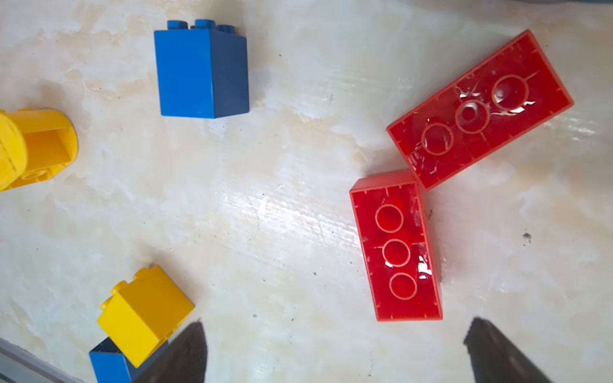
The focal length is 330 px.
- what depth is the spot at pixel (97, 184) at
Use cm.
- 24.4 centimeters
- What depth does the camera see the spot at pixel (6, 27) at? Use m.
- 0.236 meters
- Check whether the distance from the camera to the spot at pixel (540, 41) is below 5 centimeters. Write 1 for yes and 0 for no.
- 0
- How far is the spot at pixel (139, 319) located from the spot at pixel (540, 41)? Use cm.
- 25.4 centimeters
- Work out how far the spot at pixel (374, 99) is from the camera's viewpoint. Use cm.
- 15.7 centimeters
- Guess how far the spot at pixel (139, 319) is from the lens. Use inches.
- 8.5 inches
